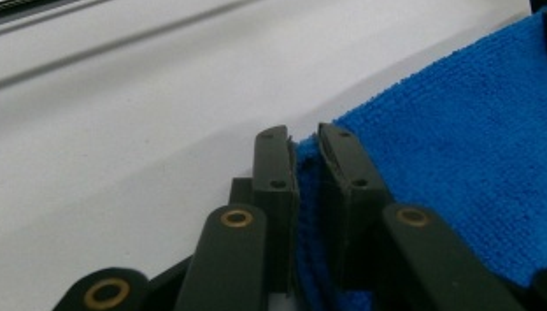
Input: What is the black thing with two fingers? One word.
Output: Gripper
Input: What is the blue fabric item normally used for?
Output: Wiping or drying things
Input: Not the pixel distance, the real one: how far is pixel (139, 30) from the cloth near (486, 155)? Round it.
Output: 11 centimeters
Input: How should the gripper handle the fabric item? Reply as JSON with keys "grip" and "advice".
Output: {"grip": "pinch an edge or fold", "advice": "close the fingers firmly, then lift slowly so it doesn't slip"}
